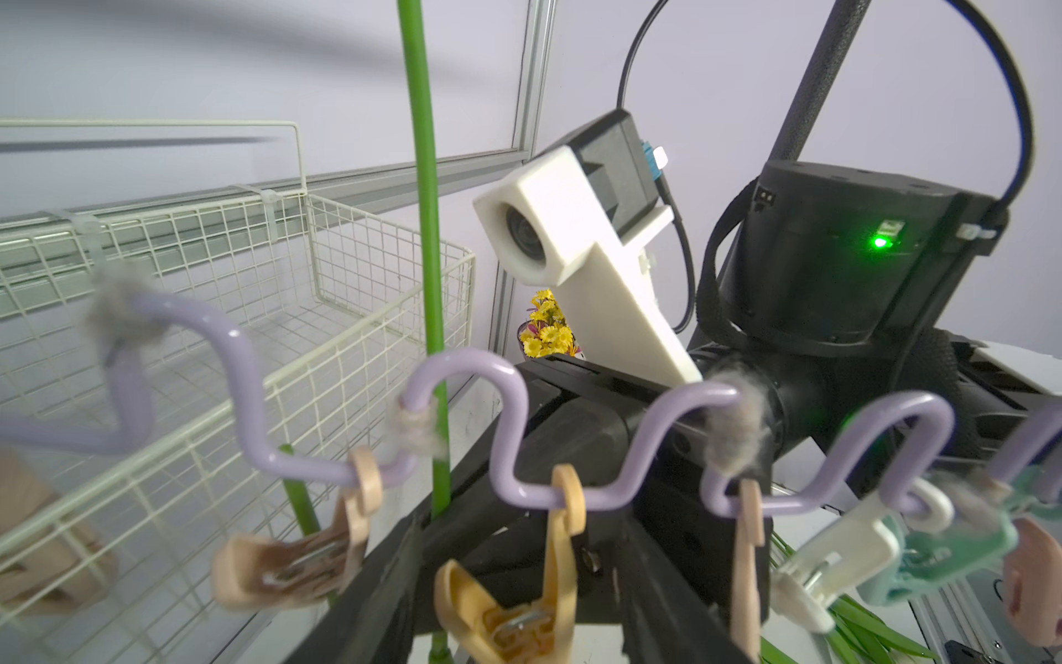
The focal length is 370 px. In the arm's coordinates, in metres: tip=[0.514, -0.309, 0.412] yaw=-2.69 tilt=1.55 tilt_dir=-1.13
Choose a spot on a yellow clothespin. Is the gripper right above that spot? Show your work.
Yellow clothespin: pixel (521, 634)
Where the gripper would land: (522, 538)
Error right in the image ~ 0.002 m
Error up in the image ~ -0.012 m
Image right, in the arm's axes = (cos(yaw), sin(yaw)) = (cos(-2.69), sin(-2.69)) = (-0.900, -0.436)
Image up, in the arm's axes = (-sin(yaw), cos(yaw)) = (0.436, -0.900)
Move = error right * image right + error up * image up = 0.002 * (-0.900, -0.436) + (-0.012) * (0.436, -0.900) = (-0.007, 0.010) m
Goal = tip + move = (0.514, -0.309) + (-0.007, 0.010) = (0.507, -0.299) m
Distance to move = sqrt((-0.007)**2 + 0.010**2) = 0.012 m
Lined up (within 0.02 m)? 0.012 < 0.02, so yes
